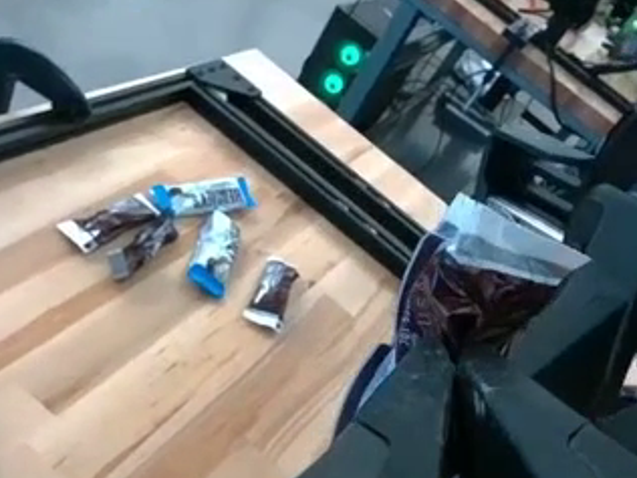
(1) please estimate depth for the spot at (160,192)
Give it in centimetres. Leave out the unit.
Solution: 56.9
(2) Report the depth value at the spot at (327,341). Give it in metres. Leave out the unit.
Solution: 0.543
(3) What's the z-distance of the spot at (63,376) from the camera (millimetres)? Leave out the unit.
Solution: 421
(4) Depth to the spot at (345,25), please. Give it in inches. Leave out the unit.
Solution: 84.7
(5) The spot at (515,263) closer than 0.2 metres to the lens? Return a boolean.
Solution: True
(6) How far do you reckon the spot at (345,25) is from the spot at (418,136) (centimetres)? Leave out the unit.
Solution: 68.1
